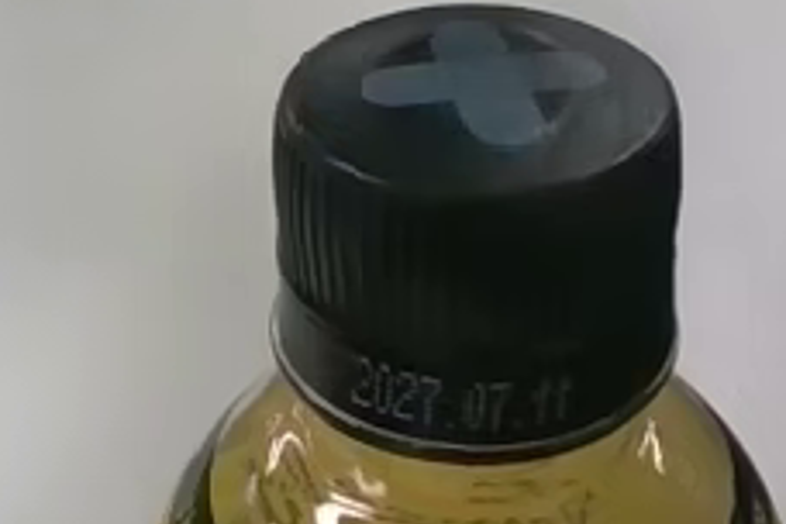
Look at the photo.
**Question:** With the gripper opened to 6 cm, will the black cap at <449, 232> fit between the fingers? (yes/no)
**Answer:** Yes.

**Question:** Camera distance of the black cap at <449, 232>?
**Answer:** 3.6 in.

